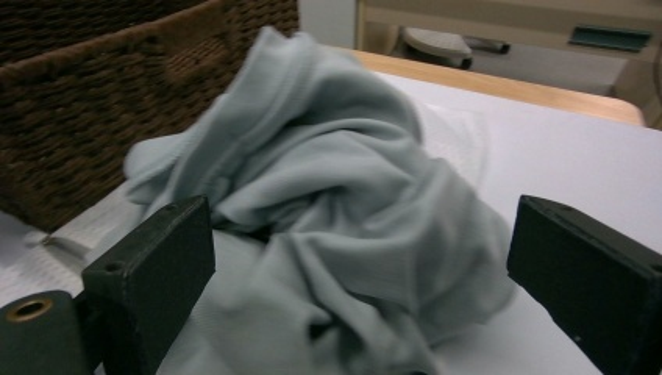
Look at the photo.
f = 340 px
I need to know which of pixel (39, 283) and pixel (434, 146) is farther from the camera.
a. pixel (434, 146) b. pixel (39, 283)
a. pixel (434, 146)
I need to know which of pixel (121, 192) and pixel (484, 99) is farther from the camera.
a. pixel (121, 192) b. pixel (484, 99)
b. pixel (484, 99)
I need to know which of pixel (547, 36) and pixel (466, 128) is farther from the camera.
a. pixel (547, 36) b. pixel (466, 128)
a. pixel (547, 36)
